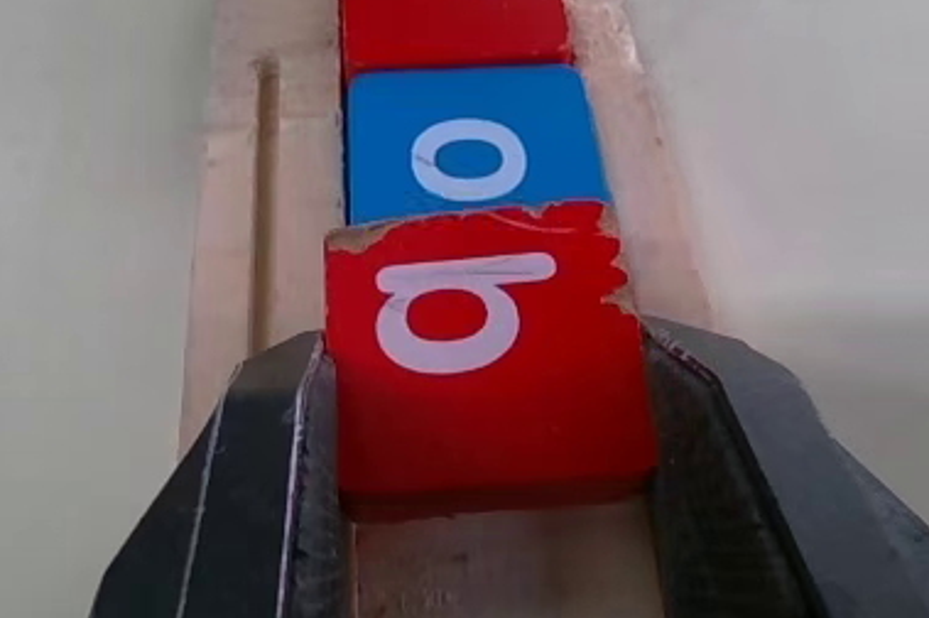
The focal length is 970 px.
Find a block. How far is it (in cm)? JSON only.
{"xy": [484, 327], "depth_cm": 9.5}
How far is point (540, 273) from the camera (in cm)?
9.8
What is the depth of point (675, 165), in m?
0.128
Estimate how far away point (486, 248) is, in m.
0.100
